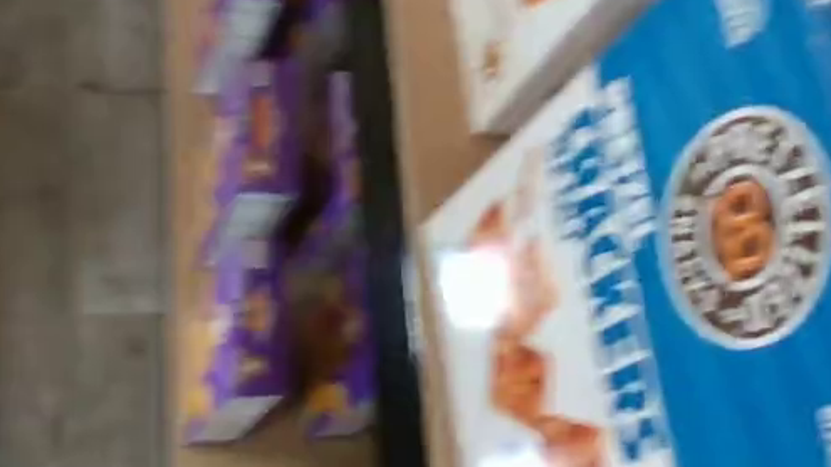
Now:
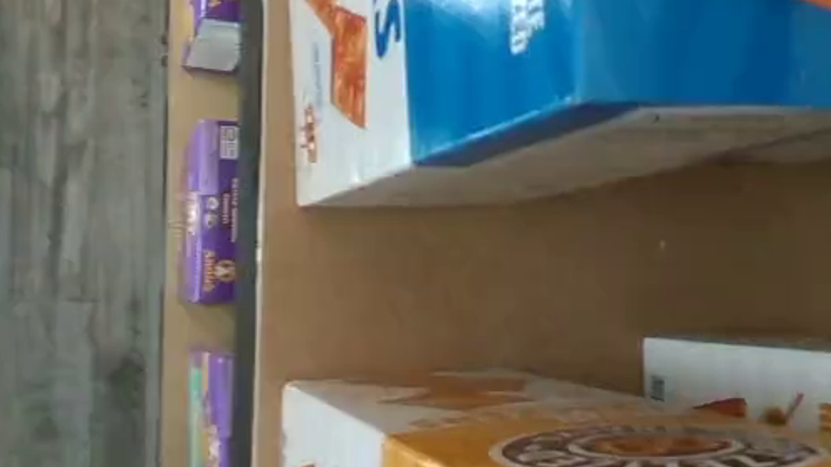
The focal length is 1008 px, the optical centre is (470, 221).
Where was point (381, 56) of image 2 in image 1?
[632, 461]
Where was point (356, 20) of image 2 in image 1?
[583, 429]
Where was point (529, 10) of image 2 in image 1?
out of view
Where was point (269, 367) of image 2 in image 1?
out of view
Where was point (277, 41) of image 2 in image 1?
[444, 438]
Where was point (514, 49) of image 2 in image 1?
out of view
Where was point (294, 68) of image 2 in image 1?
[467, 461]
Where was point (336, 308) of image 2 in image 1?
out of view
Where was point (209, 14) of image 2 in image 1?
[233, 393]
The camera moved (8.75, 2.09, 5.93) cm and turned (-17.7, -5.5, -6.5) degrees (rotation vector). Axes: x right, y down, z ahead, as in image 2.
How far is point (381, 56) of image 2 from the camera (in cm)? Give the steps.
Same point in image 1: (632, 461)
Lens distortion: small
Without the rotation = (632, 461) rotated by (17.7, 5.5, 6.5) degrees = (717, 169)
Parallax in x = 717 - 381 = 336 px
Pixels from centre = 717 - 470 = 247 px
Depth = (focal length · move right - pixels from centre · move ahead) / parallax = (1008 · 8.75 - 247 · 5.93) / 336 = (8820 - 1464.71) / 336 = 7355.29 / 336 = 21.9 cm
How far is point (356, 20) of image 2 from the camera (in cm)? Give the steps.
Same point in image 1: (583, 429)
Lens distortion: small
Without the rotation = (583, 429) rotated by (17.7, 5.5, 6.5) degrees = (673, 132)
Parallax in x = 673 - 356 = 317 px
Pixels from centre = 673 - 470 = 203 px
Depth = (focal length · move right - pixels from centre · move ahead) / parallax = (1008 · 8.75 - 203 · 5.93) / 317 = (8820 - 1203.79) / 317 = 7616.21 / 317 = 24.0 cm
